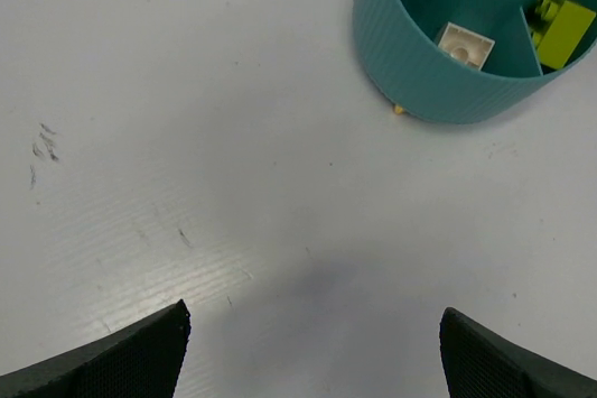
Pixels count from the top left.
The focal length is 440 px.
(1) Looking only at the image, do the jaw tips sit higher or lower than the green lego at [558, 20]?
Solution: lower
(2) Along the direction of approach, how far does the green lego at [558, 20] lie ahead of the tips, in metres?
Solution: 0.174
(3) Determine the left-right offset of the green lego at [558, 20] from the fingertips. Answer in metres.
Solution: right 0.130
